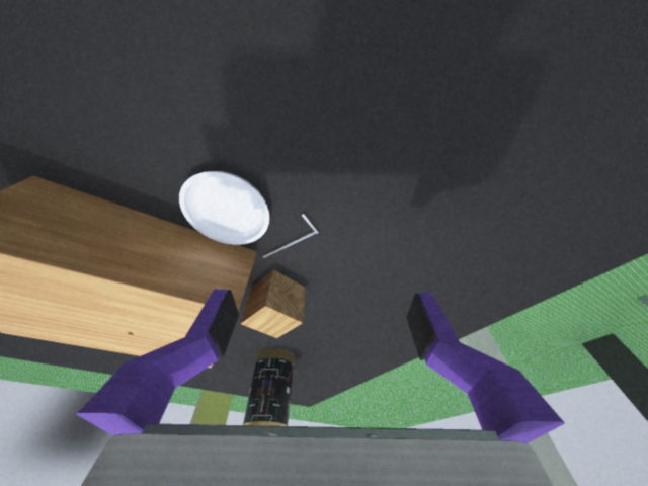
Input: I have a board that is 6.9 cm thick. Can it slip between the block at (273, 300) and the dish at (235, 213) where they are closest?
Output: No
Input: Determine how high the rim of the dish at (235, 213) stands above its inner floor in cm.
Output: 0.8
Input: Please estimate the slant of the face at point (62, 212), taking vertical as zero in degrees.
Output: 0
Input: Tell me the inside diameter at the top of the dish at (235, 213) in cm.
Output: 6.0
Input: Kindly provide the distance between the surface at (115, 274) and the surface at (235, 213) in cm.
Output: 8.7
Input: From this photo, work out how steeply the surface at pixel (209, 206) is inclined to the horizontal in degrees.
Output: 0
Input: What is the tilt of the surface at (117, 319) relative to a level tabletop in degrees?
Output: 0
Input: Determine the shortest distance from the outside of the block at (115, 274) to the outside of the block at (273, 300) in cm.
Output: 1.0
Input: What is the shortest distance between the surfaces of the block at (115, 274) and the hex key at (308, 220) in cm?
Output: 0.6
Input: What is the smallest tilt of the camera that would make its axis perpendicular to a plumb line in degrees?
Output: 48
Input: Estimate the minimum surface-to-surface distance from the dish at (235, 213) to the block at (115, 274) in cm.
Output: 0.7
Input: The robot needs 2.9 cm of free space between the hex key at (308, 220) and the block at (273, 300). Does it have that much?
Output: No
